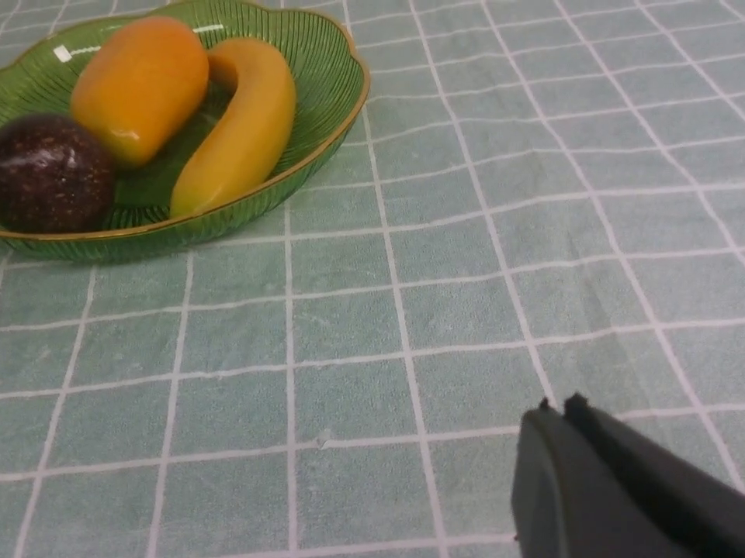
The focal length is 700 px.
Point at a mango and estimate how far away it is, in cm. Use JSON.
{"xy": [140, 87], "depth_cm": 37.6}
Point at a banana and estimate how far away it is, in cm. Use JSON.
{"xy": [230, 165], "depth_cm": 33.2}
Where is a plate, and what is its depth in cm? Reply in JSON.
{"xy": [29, 86], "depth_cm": 44.8}
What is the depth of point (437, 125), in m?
0.398
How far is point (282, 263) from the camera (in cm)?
33.3
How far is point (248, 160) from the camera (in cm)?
34.1
